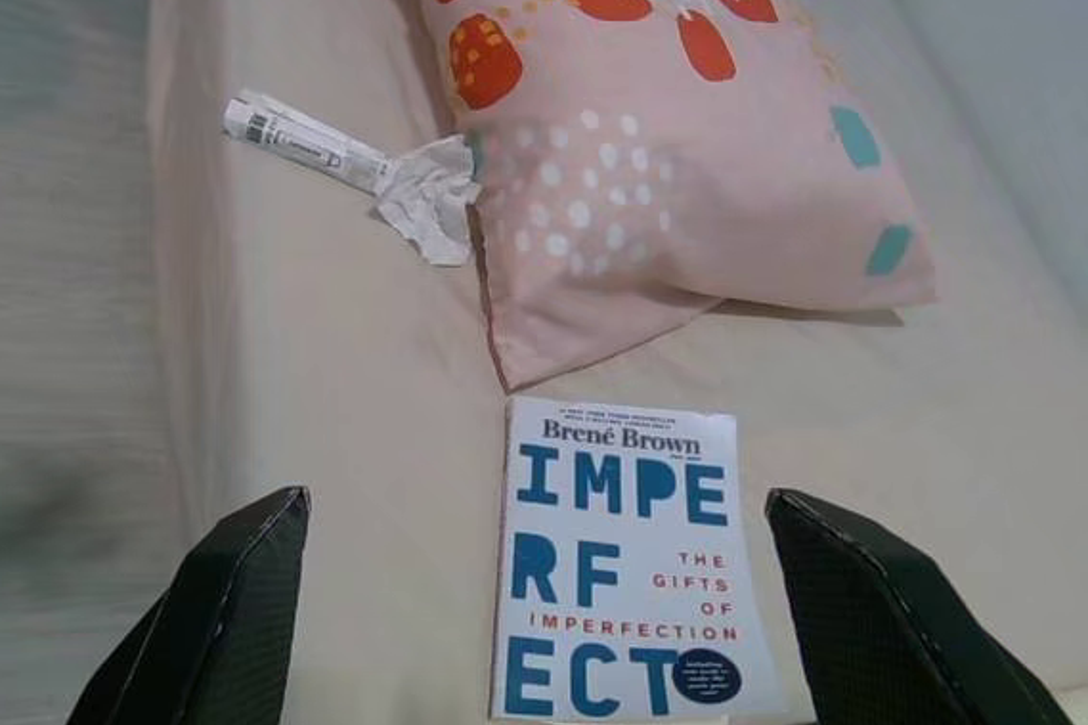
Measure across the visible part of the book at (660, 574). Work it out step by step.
True size ≈ 14.8 cm
Opposite edges: (502, 565), (750, 580)
Apparent size = √((750 - 502)² + (580 - 565)²) = 248 px
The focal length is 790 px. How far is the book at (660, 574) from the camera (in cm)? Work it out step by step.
Distance from the camera = focal length · true size / apparent size = 790 · 14.8 / 248 = 47.1 cm
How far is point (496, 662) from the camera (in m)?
0.428
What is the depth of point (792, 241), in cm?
60.8
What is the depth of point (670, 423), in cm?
51.9
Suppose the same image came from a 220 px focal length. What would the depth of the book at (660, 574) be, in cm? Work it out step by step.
Distance from the camera = focal length · true size / apparent size = 220 · 14.8 / 248 = 13.1 cm
